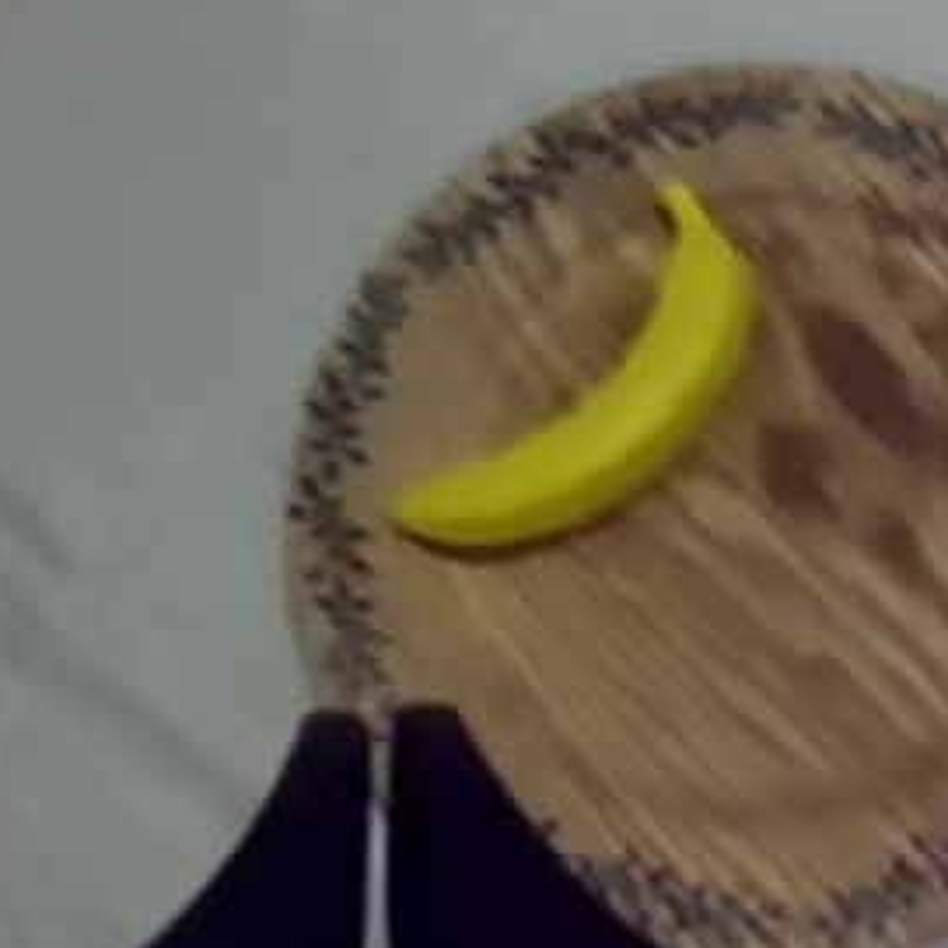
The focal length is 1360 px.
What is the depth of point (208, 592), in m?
0.507
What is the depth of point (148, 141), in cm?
58.7
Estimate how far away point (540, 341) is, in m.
0.495
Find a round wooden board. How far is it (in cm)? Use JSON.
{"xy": [855, 610], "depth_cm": 43.2}
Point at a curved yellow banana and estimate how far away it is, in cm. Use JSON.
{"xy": [589, 418], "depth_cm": 46.5}
